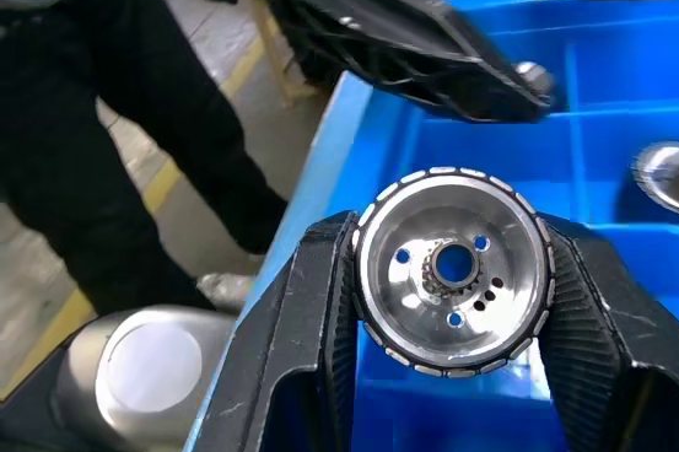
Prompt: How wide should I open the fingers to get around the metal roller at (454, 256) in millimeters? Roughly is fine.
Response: 33

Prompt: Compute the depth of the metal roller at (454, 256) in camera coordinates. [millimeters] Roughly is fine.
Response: 87

